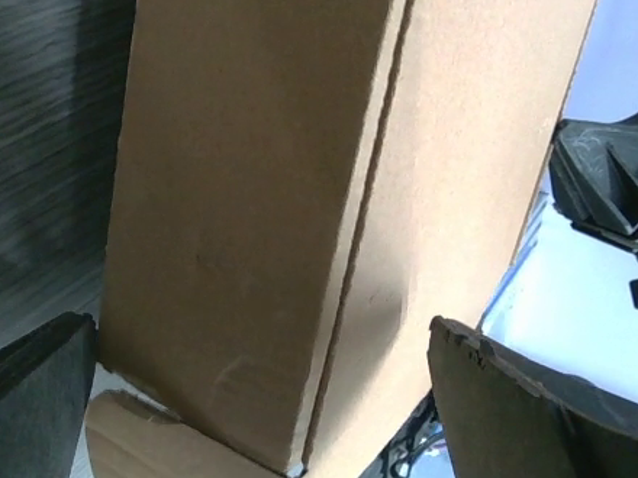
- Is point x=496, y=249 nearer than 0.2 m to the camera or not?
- no
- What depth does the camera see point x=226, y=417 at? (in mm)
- Close to 123 mm.
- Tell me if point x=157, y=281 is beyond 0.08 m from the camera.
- yes
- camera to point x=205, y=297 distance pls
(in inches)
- It's roughly 4.7 in from the lens.
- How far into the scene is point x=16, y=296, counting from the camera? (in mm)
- That's 140 mm.
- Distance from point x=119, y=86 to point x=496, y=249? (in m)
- About 0.203 m apart.
